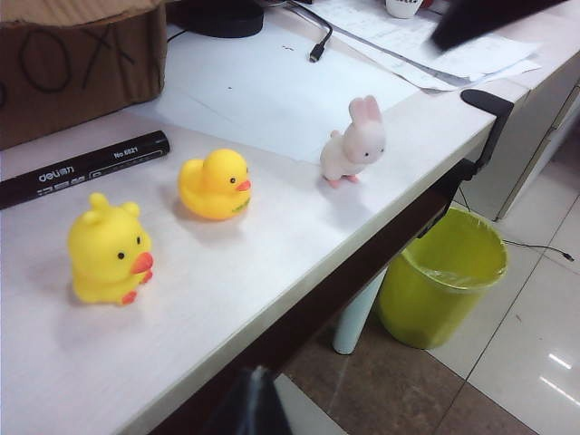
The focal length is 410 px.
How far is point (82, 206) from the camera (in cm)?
26.8
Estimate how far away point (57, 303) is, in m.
0.215
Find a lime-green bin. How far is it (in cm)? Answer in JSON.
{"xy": [433, 283], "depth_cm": 82.3}
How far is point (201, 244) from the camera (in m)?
0.254
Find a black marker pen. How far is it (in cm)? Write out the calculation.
Position in the image: (55, 177)
Endpoints: (77, 155), (86, 180)
Size in the image = √((86 - 77)² + (180 - 155)²) = 27 px
Physical size ≈ 1.7 cm
Depth = focal length · physical size / size in the image = 410 · 1.7 / 27 = 25.8 cm
